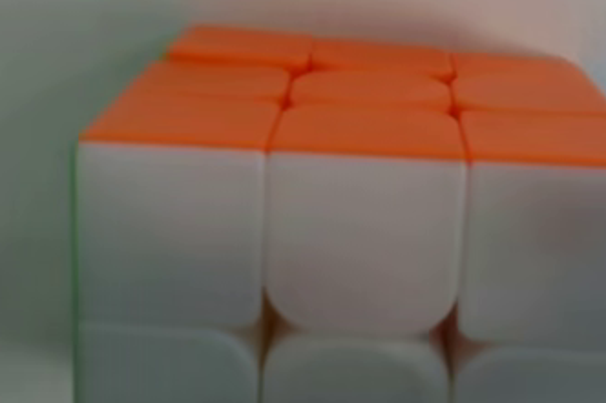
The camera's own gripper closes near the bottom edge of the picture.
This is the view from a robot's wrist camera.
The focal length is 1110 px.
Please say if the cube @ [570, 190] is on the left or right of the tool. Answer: Right
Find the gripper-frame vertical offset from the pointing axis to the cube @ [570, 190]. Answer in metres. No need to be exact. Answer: Up: 0.03 m
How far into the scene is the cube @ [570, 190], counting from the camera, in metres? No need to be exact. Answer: About 0.10 m
